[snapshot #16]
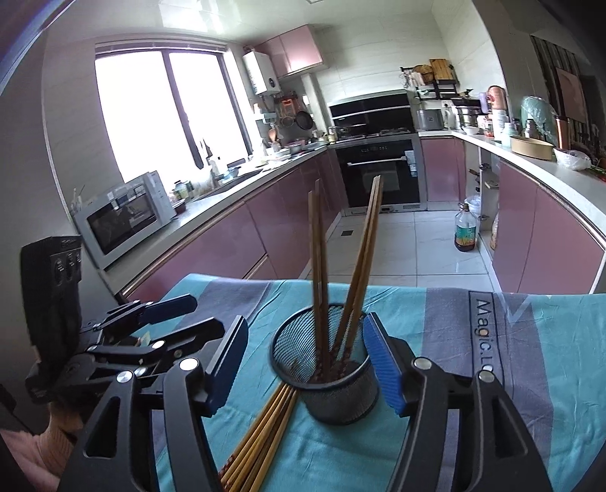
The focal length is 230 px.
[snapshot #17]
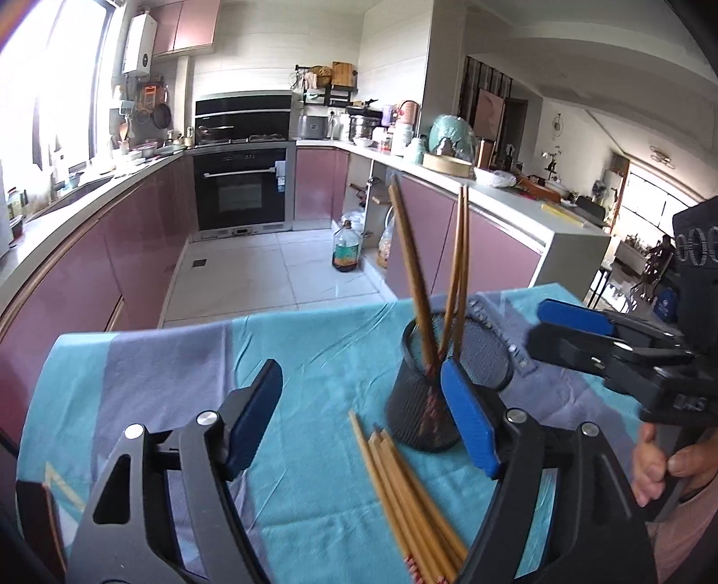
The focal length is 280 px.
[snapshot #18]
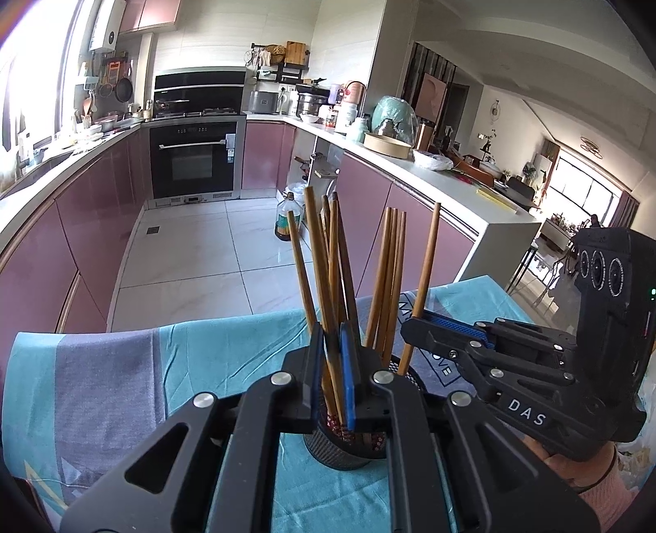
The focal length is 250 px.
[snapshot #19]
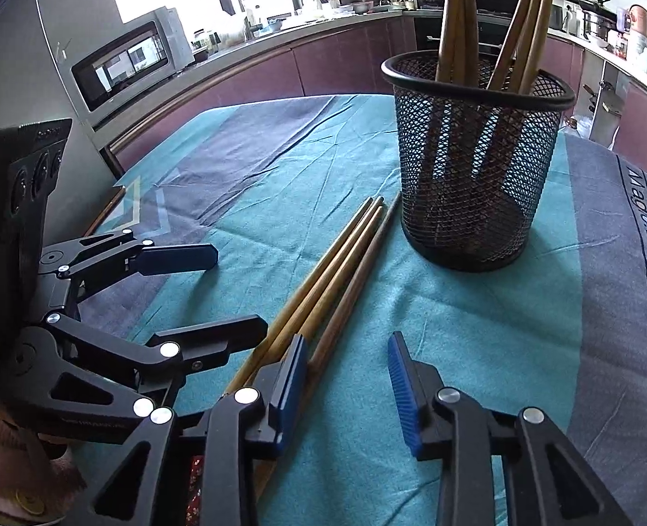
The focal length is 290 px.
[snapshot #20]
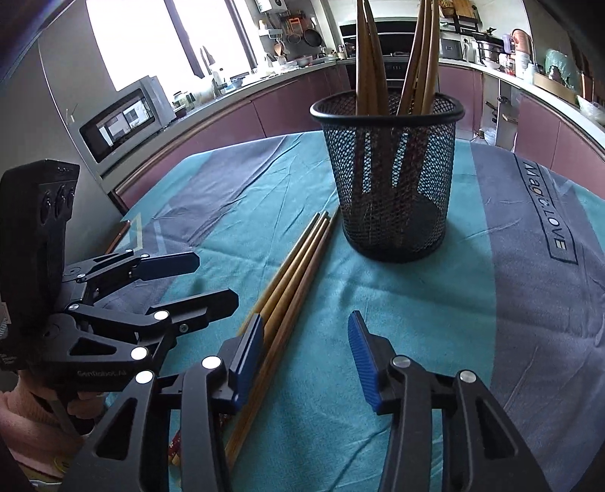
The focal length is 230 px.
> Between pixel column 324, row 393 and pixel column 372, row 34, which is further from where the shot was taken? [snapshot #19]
pixel column 372, row 34
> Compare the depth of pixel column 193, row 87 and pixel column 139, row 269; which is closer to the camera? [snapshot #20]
pixel column 139, row 269
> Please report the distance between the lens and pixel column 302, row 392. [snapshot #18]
approximately 8 centimetres
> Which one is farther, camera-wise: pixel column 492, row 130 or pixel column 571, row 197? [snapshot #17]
pixel column 492, row 130
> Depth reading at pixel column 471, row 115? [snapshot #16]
approximately 114 centimetres
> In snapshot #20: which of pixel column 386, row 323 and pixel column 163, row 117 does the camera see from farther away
pixel column 163, row 117
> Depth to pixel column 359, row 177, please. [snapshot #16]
approximately 211 centimetres
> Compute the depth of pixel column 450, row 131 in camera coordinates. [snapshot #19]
approximately 9 centimetres
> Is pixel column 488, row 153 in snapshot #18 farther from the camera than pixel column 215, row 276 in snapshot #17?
yes
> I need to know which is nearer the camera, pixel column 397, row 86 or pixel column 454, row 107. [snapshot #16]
pixel column 454, row 107
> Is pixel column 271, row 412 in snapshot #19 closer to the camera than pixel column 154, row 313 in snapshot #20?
yes
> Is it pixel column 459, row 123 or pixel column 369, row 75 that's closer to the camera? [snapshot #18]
pixel column 369, row 75
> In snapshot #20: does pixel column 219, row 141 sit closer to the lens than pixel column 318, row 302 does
no
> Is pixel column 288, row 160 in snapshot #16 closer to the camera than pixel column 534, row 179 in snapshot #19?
no
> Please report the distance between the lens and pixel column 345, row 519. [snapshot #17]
approximately 15 centimetres
